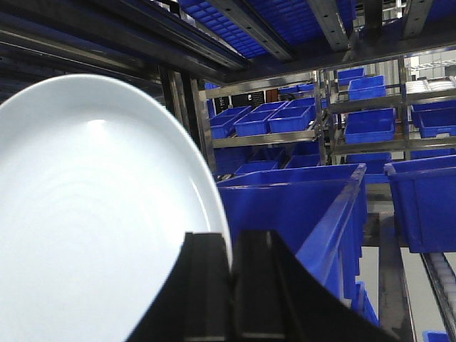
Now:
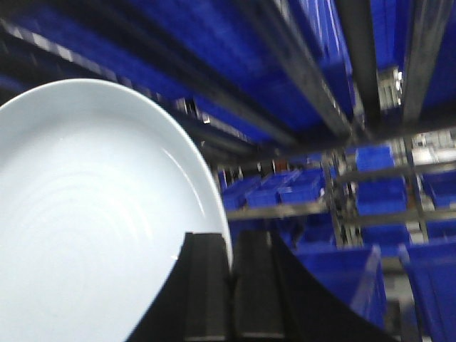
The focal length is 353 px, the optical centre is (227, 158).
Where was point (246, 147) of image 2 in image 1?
[236, 61]
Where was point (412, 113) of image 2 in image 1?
[414, 27]
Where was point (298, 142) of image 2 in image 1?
[292, 58]
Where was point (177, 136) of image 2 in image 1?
moved
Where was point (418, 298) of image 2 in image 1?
[400, 210]
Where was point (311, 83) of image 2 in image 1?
out of view
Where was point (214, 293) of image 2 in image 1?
on the gripper
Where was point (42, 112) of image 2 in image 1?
out of view
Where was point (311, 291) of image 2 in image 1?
on the gripper
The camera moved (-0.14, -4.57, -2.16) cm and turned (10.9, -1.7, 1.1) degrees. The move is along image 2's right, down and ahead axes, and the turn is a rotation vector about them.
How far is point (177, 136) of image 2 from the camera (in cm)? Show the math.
In image 1: it moved, so can't triangulate
Estimated depth ≈ 15.7 cm
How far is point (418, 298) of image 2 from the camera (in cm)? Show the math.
In image 1: (400, 210)
Lens distortion: small
Without the rotation = (400, 210) rotated by (-10.9, 1.7, -1.1) degrees = (424, 279)
Disparity in y = 279 − 298 = -19 px
Pixels from centre = 279 − 158 = 121 px
Depth = (focal length × move down − pixels from centre × move ahead) ÷ disparity = (353 × (-4.57) − 121 × (-2.16)) ÷ (-19) = (-1613.21 − (-261.36)) ÷ (-19) = -1351.85 ÷ (-19) = 71.1 cm
